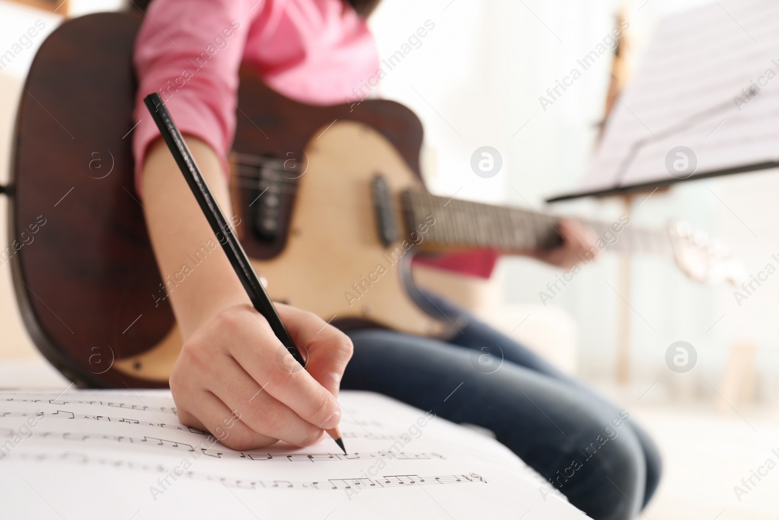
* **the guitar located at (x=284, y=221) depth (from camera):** 0.728 metres
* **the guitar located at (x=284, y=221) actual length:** 0.880 metres
